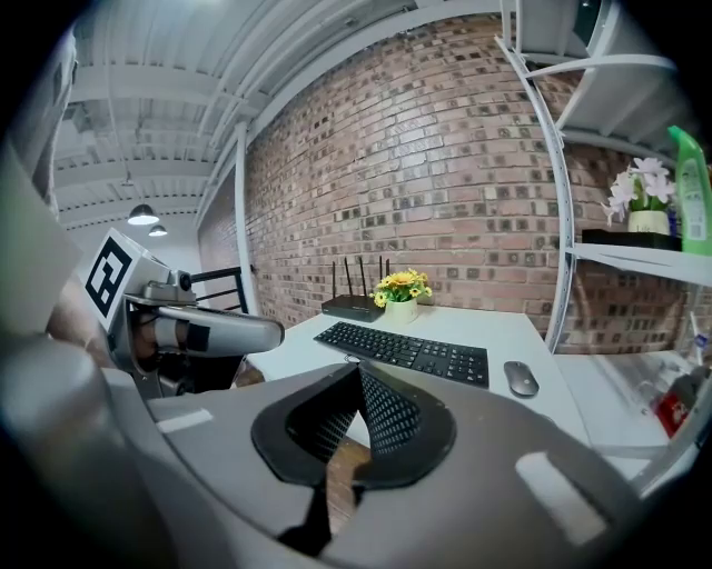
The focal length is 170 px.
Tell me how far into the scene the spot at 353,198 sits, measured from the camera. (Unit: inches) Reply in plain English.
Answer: 32.0 inches from the camera.
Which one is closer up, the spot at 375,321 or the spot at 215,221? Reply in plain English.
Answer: Closer: the spot at 375,321
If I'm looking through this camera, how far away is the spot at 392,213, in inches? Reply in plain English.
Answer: About 28.2 inches.
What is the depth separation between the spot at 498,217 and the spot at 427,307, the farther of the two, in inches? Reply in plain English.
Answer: I'd say 7.8 inches.
